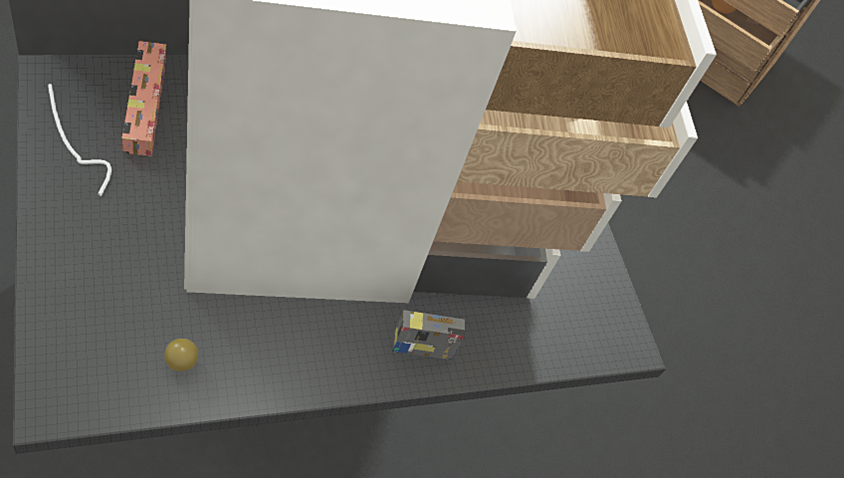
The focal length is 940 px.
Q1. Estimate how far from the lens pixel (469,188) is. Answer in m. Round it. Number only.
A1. 1.3

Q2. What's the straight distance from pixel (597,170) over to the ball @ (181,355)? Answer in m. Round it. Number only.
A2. 0.6

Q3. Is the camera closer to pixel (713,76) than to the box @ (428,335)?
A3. No

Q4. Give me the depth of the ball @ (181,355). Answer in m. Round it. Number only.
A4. 1.2

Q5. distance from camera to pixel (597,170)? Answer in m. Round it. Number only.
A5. 1.2

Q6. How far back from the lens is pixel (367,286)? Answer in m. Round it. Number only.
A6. 1.3

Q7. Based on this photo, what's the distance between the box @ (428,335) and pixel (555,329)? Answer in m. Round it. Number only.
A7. 0.2

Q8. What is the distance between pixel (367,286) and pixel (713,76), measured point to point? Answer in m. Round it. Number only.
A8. 2.0

